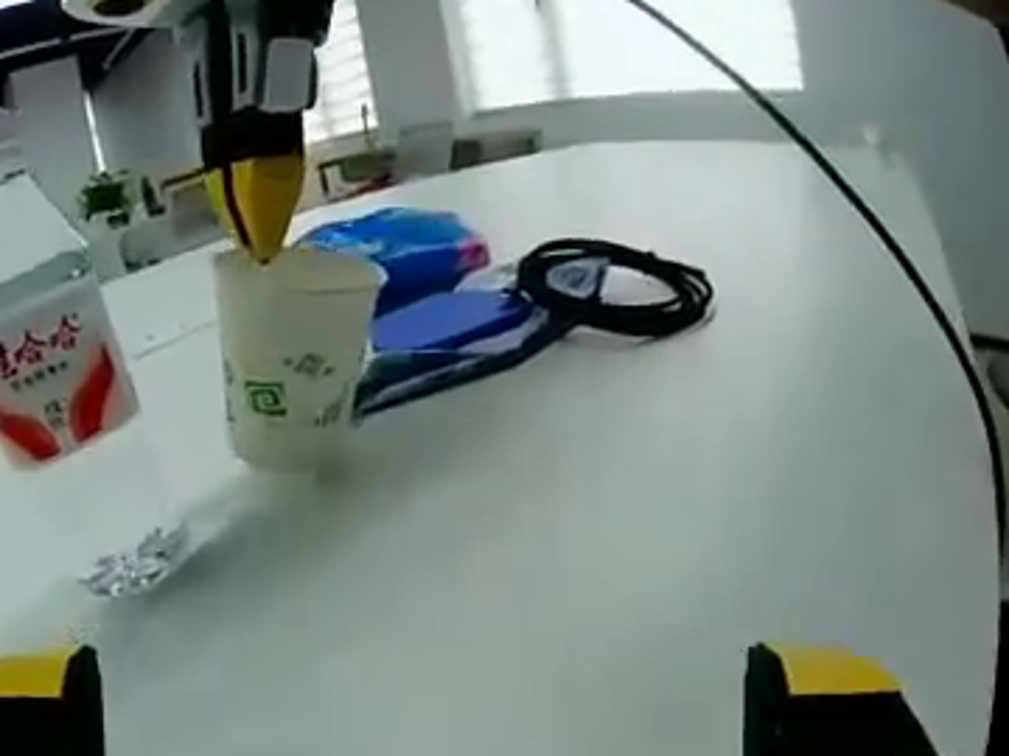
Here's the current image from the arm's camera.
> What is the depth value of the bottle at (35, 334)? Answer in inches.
5.8 inches
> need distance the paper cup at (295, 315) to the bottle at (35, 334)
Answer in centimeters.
9.3 centimeters
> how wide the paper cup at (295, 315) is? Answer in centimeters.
5.5 centimeters
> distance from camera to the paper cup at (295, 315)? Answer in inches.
8.2 inches
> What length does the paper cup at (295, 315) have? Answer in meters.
0.088 meters
